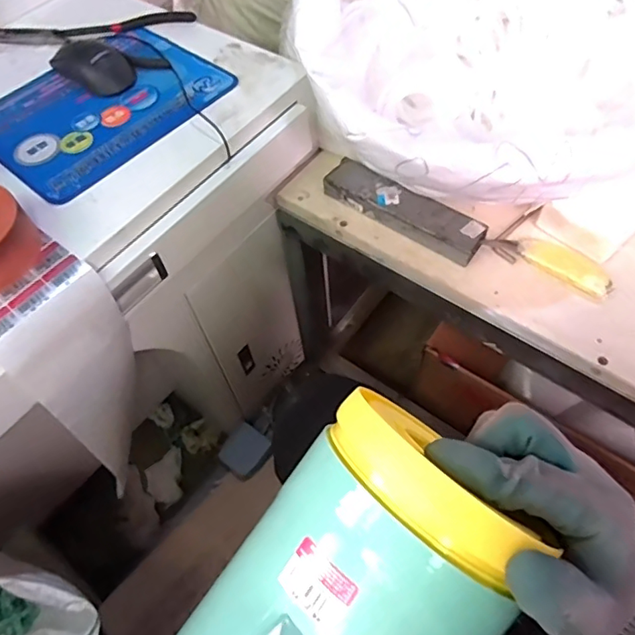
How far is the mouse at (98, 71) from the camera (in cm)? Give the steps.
Edge pixels: (62, 46), (130, 87)
Actual size ≈ 9.4 cm
Apparent size = √((130 - 62)² + (87 - 46)²) = 79 px
Focal length ≈ 520 px
Distance = focal length × actual size / apparent size = 520 × 9.4 / 79 = 61.9 cm
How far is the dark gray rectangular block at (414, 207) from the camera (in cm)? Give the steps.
Edge pixels: (330, 171), (478, 249)
Actual size ≈ 19.8 cm
Apparent size = √((478 - 330)² + (249 - 171)²) = 167 px
Distance = focal length × actual size / apparent size = 520 × 19.8 / 167 = 61.7 cm
